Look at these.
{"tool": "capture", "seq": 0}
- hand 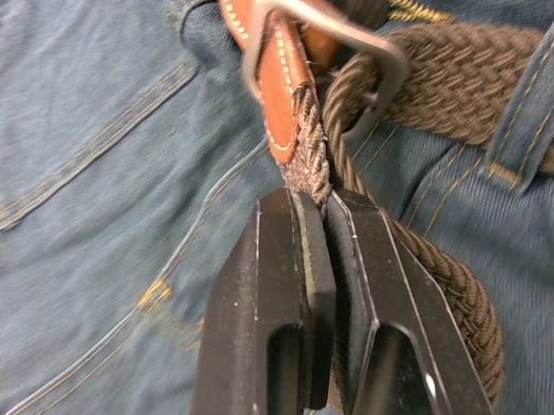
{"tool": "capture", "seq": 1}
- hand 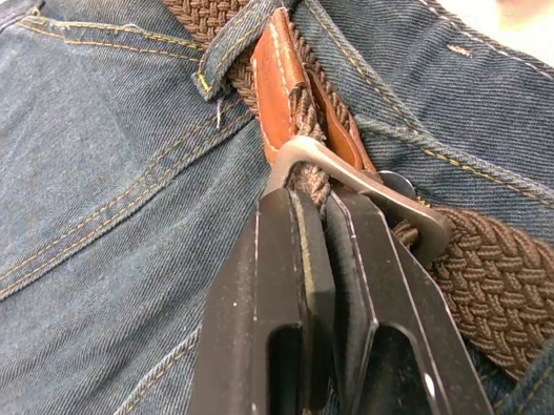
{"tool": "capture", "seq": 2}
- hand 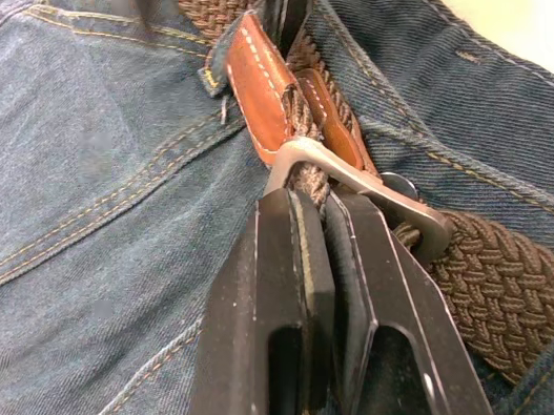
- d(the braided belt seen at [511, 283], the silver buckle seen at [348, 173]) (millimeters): 40
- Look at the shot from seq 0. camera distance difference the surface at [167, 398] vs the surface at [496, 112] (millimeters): 52
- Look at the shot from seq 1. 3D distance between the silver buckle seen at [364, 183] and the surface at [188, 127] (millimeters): 75
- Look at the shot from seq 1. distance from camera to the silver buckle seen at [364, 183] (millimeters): 89
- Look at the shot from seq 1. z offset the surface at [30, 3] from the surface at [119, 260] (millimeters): 77
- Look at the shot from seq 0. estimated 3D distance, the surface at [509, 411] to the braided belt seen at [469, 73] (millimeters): 89
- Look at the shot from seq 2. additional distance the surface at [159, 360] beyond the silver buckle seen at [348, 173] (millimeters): 23
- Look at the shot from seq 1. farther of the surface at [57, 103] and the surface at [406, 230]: surface at [57, 103]
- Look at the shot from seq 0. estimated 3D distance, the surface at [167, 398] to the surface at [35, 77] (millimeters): 199
